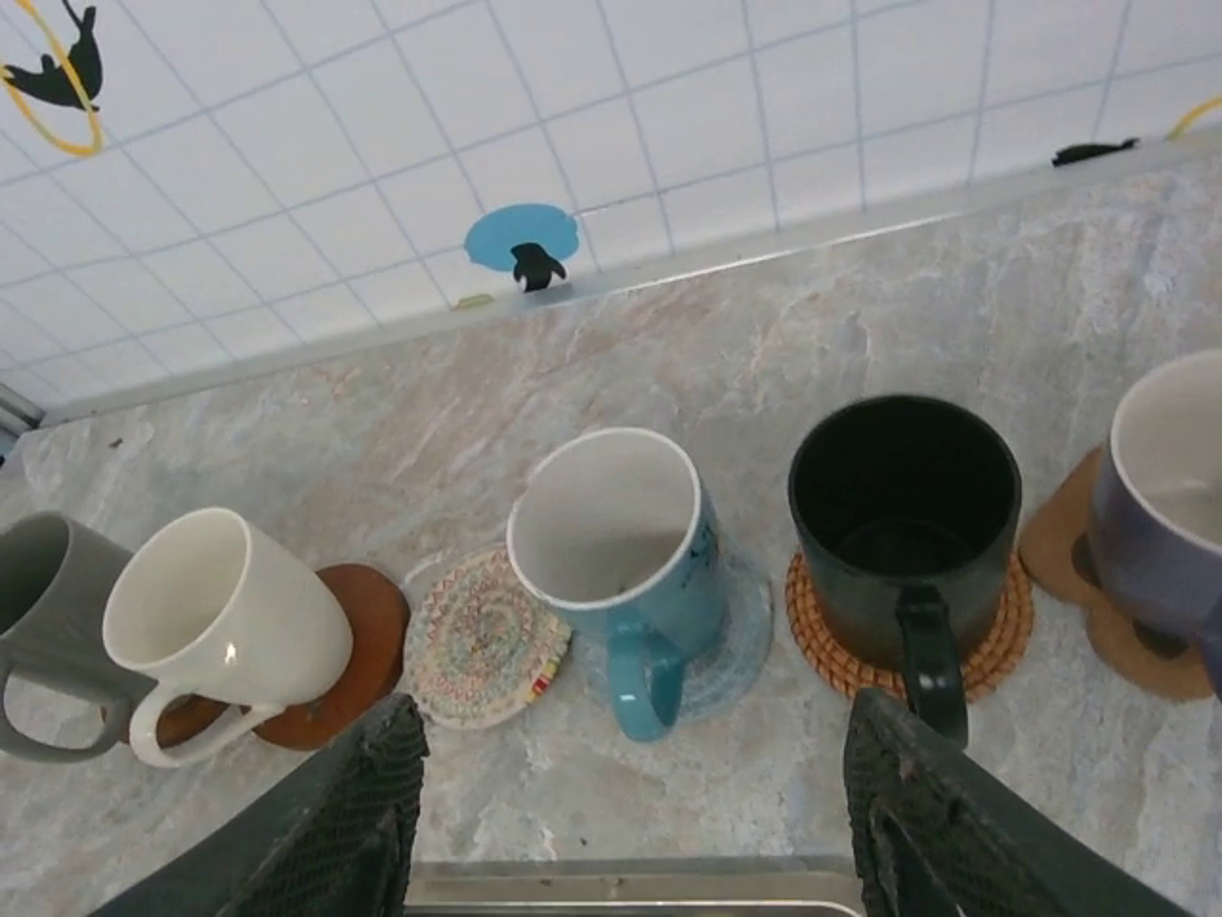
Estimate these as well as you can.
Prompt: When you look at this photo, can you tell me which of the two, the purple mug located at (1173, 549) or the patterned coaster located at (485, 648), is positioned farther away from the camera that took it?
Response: The patterned coaster is the more distant one.

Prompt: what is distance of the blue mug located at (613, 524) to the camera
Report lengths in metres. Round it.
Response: Roughly 0.35 m from the viewpoint.

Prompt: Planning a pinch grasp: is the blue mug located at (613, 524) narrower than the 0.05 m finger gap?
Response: no

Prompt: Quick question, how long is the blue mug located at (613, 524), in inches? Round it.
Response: About 4 in, I think.

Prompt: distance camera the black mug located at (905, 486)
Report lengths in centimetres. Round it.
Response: Roughly 32 cm.

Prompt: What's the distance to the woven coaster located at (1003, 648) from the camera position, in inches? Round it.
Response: The woven coaster located at (1003, 648) sits about 13 in away.

